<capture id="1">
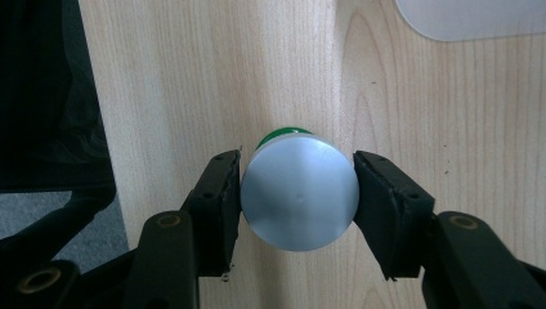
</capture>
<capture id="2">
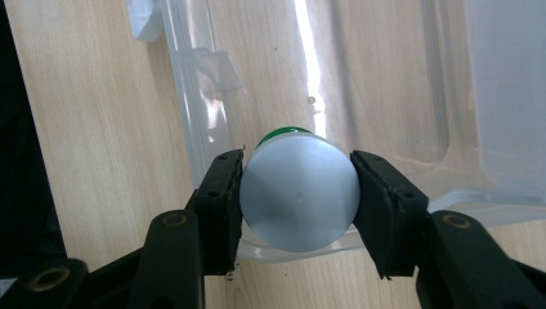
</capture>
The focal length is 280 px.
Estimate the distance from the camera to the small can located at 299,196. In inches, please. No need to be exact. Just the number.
3
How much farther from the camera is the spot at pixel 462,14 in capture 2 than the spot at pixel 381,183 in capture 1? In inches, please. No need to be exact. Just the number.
6
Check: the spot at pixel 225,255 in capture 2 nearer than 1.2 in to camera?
No.
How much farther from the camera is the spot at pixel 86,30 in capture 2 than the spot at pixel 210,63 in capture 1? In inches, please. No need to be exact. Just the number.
3
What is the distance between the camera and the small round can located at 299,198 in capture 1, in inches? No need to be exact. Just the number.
3
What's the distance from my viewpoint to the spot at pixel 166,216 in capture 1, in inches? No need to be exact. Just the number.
3
